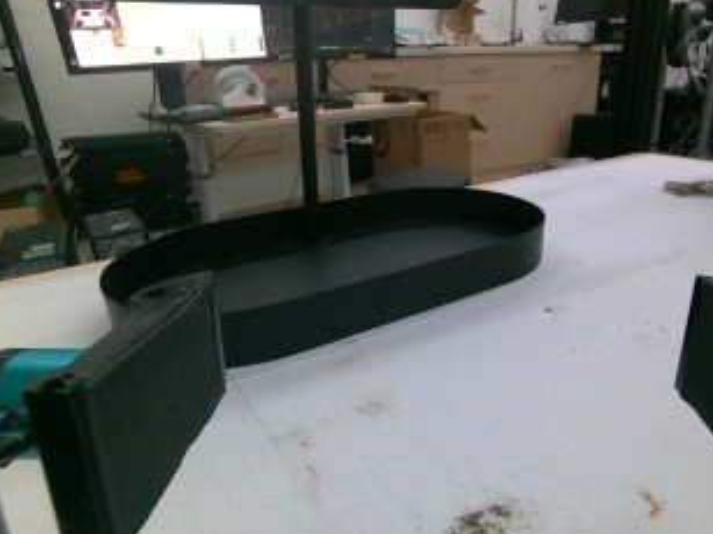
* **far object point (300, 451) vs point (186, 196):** Point (186, 196).
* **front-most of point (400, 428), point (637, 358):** Point (400, 428).
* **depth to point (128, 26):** 1482 millimetres.
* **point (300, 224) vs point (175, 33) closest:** Point (300, 224).
